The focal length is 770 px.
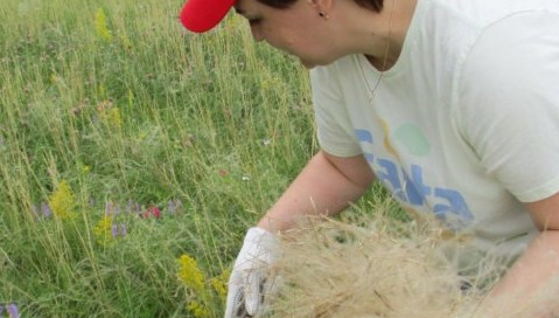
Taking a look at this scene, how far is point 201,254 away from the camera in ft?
7.32

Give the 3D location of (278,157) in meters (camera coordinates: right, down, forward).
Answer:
(0.00, -0.01, 2.83)

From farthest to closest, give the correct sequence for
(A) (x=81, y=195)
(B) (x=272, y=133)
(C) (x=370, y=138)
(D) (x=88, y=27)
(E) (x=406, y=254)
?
1. (D) (x=88, y=27)
2. (B) (x=272, y=133)
3. (A) (x=81, y=195)
4. (C) (x=370, y=138)
5. (E) (x=406, y=254)

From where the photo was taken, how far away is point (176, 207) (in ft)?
8.15

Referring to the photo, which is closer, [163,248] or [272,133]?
[163,248]

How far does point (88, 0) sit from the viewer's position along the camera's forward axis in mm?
5640

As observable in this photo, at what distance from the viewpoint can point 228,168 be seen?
2.66m

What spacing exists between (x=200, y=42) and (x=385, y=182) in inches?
104

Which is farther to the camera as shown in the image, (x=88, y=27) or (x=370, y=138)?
(x=88, y=27)

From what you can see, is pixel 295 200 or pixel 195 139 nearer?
pixel 295 200

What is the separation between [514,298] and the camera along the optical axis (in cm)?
102

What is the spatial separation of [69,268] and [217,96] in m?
1.45

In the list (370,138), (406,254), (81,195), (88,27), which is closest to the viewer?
(406,254)

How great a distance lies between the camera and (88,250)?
2246 mm

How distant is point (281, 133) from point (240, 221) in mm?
696

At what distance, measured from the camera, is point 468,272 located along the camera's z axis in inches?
55.5

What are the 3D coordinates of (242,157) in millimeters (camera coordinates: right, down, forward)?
(-137, -6, 2837)

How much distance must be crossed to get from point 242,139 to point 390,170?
5.27 feet

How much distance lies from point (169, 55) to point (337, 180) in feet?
8.20

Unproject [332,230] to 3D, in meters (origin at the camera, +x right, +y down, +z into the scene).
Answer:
(0.08, 0.11, 1.20)

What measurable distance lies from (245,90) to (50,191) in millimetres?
1051

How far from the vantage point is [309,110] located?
309 centimetres

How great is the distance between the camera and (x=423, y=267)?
1086 mm
